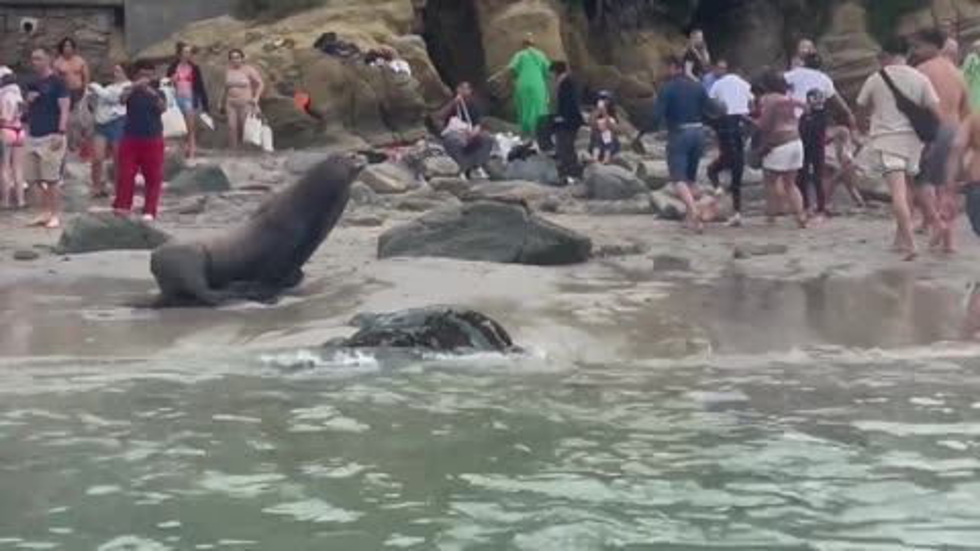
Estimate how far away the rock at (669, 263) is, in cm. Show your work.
Endpoints: (652, 262), (690, 263)
True size ~ 29.8 cm
Apparent size = sqrt((690 - 652)**2 + (263 - 262)**2) = 38 px
Focal length ~ 1780 px
Depth = focal length * true size / apparent size = 1780 * 29.8 / 38 = 1395.9 cm
